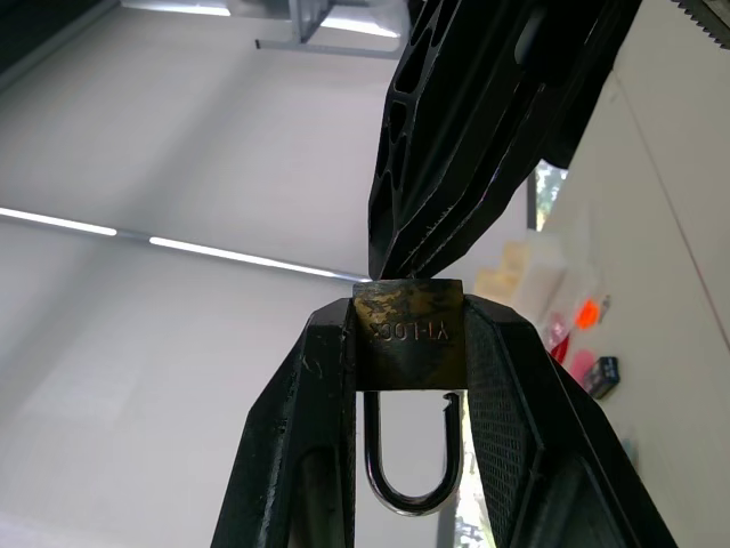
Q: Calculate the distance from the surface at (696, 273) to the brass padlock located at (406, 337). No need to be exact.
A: My estimate is 338 millimetres.
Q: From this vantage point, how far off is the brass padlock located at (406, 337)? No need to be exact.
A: 95 millimetres or so.
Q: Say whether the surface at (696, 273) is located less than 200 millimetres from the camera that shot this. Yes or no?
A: No.
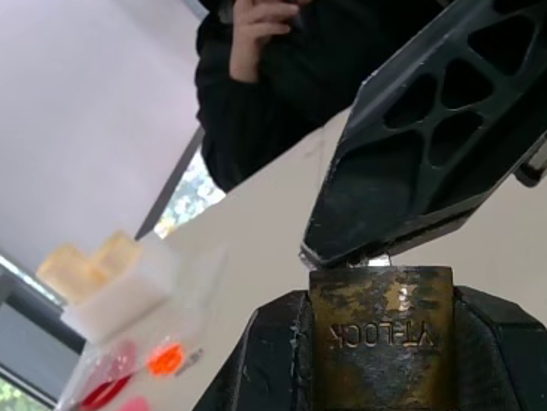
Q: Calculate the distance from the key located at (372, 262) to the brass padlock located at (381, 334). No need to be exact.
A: My estimate is 16 millimetres.
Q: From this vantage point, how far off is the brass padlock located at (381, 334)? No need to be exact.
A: 93 millimetres or so.
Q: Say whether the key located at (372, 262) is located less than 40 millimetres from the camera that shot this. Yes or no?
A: No.
